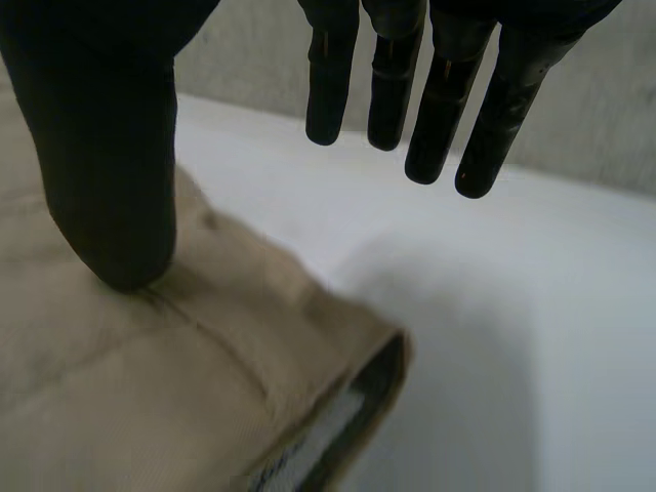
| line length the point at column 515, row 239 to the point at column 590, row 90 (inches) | 8.7 |
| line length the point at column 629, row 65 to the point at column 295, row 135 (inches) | 15.3 |
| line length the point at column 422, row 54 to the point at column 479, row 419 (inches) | 17.7 |
